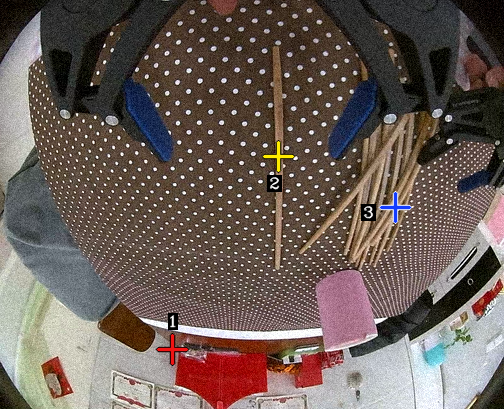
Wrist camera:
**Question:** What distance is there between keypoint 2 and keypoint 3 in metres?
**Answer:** 0.147 metres

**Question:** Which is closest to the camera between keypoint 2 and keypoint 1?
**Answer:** keypoint 2

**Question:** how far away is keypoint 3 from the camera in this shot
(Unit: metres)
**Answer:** 0.172 metres

